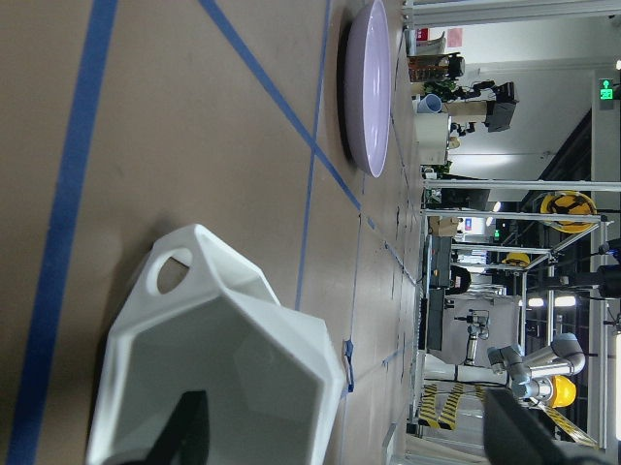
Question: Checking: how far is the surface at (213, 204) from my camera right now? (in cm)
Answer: About 22.2 centimetres from the camera.

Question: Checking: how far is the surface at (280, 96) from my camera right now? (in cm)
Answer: About 30.2 centimetres from the camera.

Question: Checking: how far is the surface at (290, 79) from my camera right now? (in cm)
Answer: About 31.7 centimetres from the camera.

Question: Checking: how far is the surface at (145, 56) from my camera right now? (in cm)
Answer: About 16.7 centimetres from the camera.

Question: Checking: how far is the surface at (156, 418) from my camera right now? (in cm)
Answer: About 15.0 centimetres from the camera.

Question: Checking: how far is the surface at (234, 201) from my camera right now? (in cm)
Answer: About 24.3 centimetres from the camera.

